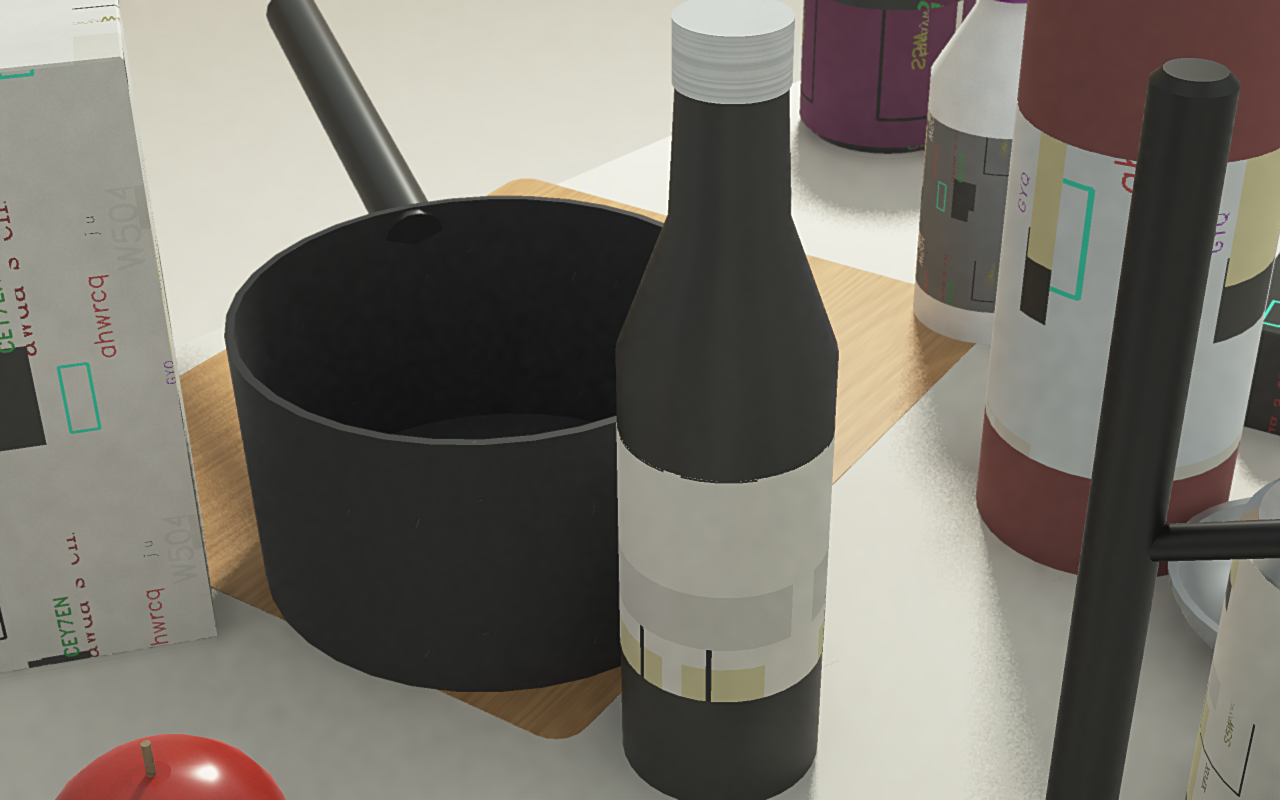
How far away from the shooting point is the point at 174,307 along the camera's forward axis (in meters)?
2.104

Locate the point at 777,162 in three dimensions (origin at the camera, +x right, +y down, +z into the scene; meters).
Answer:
(0.034, -0.059, 0.456)

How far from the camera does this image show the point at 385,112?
8.499 feet

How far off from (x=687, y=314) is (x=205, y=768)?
0.553 ft

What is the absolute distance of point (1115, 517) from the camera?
0.340 m

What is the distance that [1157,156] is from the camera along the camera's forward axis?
304mm

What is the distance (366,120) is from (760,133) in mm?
300

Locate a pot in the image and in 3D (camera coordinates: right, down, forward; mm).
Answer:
(436, 362), at (-78, -14, 705)

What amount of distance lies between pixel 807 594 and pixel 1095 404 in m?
0.144

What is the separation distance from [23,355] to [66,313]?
0.061 ft

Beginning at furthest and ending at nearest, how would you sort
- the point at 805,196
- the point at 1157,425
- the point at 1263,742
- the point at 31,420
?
1. the point at 805,196
2. the point at 31,420
3. the point at 1263,742
4. the point at 1157,425

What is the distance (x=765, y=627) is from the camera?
20.06 inches

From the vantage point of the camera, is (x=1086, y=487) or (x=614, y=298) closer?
(x=1086, y=487)

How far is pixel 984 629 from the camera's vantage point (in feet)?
2.007

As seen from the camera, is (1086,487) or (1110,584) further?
(1086,487)

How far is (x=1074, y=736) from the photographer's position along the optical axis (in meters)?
0.369

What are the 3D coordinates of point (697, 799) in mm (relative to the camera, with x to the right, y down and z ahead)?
(17, 117, 542)

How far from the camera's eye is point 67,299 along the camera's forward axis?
21.13 inches
